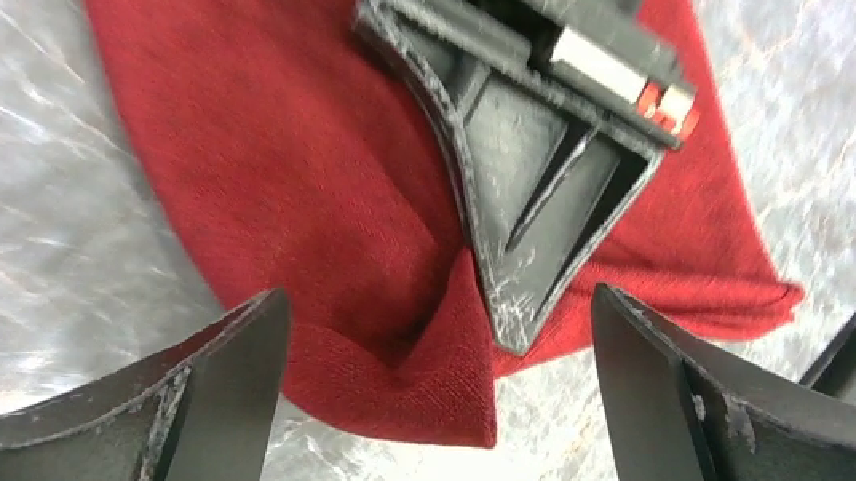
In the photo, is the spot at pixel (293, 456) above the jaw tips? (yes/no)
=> No.
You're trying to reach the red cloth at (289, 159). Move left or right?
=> Left.
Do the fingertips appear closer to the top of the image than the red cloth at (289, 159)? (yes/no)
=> No.
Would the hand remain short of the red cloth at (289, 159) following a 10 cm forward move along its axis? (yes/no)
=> No.
